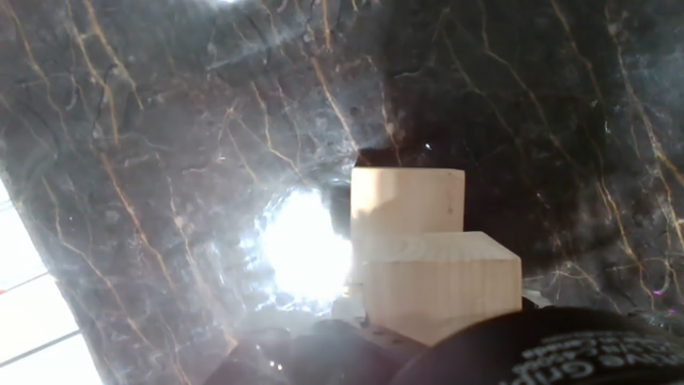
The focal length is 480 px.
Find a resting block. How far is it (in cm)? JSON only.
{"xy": [407, 203], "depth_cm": 24.8}
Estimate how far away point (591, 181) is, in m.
0.302
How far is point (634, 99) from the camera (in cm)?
29.8
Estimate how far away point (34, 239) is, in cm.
31.3
